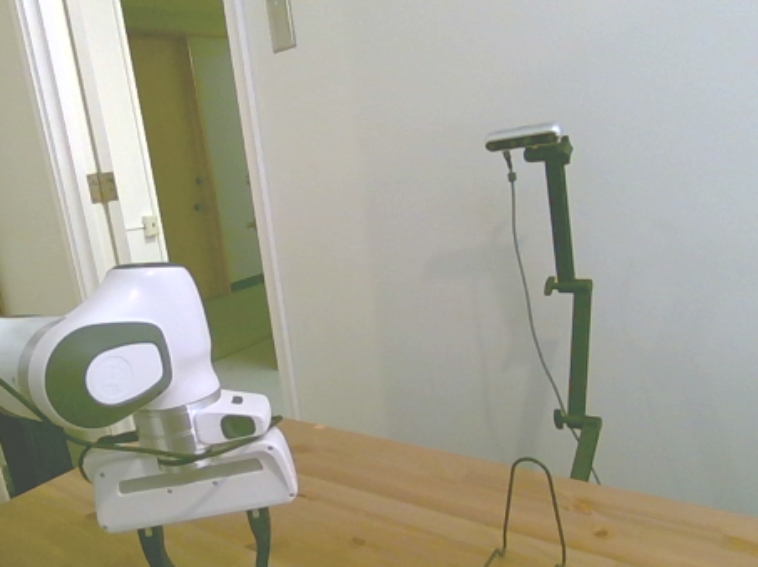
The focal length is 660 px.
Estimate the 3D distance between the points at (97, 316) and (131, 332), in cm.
3.0
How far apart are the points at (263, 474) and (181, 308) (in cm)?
18.0
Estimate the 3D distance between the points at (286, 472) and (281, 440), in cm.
3.1
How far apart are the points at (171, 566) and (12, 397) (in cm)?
23.5
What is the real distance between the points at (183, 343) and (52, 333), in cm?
11.2
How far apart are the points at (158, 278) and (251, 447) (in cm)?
18.0
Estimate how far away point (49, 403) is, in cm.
51.7
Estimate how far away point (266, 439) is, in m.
0.63
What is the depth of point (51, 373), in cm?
51.2
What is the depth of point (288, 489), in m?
0.64
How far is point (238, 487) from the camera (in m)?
0.64
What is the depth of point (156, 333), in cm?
56.2
